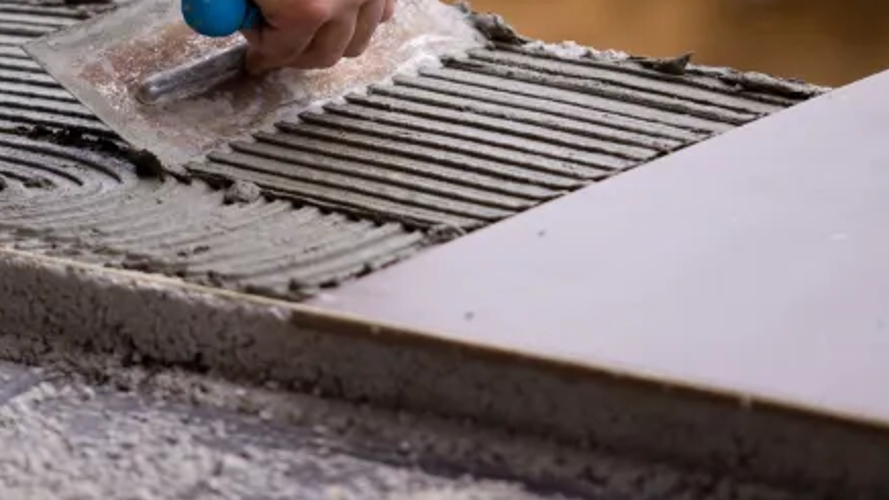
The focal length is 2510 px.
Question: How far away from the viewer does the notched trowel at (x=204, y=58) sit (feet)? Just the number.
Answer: 4.7

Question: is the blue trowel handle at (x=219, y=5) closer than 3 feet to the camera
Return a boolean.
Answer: False

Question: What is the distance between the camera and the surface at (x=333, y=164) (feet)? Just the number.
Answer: 4.5

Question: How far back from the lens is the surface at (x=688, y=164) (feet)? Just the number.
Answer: 4.4

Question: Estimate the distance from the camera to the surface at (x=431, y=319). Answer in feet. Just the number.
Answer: 3.9

